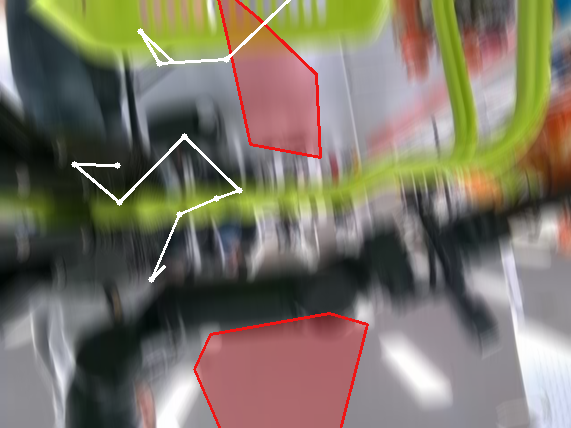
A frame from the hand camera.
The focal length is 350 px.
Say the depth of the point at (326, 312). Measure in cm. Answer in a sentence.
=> The depth is 39.4cm.
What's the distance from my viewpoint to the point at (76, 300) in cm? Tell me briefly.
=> 100.8cm, roughly.
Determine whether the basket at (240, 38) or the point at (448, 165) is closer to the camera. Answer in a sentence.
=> The point at (448, 165) is in front.
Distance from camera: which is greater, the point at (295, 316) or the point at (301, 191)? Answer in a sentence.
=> It would be the point at (295, 316).
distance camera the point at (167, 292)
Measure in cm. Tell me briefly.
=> About 42.1cm.
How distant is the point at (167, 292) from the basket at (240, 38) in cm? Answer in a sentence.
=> I'd say 29.4cm.
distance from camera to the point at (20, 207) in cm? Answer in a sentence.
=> The depth is 12.6cm.
